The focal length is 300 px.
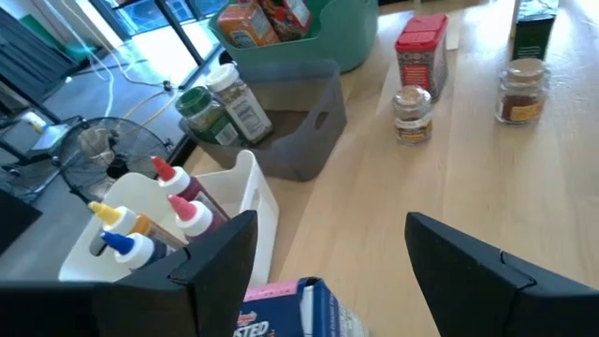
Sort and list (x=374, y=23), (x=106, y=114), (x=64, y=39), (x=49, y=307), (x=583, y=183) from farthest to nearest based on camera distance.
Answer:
(x=64, y=39) > (x=106, y=114) > (x=374, y=23) > (x=583, y=183) > (x=49, y=307)

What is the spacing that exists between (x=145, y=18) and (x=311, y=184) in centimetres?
468.3

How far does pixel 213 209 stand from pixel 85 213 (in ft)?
7.097

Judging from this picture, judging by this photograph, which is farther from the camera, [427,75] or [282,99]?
[282,99]

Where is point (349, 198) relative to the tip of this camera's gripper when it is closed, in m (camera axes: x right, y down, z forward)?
(0.041, 0.011, 0.222)

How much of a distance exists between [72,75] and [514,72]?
18.364ft

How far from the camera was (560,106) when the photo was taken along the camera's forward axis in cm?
31.2

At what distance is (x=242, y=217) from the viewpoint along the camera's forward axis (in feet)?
0.321

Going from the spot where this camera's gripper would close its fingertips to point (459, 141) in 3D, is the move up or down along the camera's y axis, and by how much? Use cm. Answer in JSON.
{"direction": "up", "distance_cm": 5.1}

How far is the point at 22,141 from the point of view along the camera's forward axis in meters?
2.846

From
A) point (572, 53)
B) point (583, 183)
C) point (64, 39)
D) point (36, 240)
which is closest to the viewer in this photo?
point (583, 183)

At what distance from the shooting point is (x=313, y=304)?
14.5cm

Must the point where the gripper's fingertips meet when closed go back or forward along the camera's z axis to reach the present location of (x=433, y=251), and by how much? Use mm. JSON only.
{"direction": "back", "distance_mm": 24}

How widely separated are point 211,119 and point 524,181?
13.56 inches

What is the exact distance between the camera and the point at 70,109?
350.2 cm

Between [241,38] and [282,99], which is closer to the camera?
[282,99]

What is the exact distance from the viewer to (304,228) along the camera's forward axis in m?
0.327

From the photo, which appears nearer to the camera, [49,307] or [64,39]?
[49,307]

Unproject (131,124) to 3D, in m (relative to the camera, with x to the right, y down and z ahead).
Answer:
(-0.882, -0.240, 1.554)

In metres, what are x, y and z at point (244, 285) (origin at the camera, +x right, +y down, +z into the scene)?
(-0.018, 0.035, 0.092)

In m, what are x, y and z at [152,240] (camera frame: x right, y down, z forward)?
(-0.135, 0.061, 0.270)

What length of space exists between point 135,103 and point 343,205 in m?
3.170

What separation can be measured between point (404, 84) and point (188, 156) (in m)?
0.346

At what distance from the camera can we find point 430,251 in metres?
0.088

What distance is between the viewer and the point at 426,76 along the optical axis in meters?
0.354

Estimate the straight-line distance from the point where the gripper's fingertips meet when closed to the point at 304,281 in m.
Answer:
0.057

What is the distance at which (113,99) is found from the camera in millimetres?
3207
